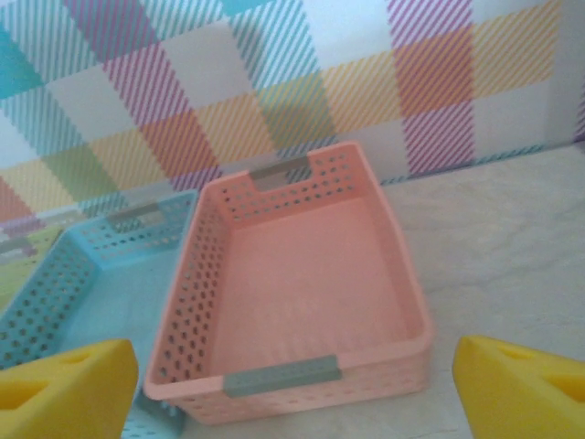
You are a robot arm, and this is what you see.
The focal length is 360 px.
The physical width of the pink basket at (297, 311) comes out to eight inches.
The distance from the camera to the blue basket at (98, 288) is twenty inches.
The photo places the pink basket at (297, 311) at a depth of fifteen inches.
The segment joining the blue basket at (98, 288) and the grey handle at (285, 165) has a length of thirteen inches.
The photo places the grey handle at (285, 165) at a depth of eighteen inches.
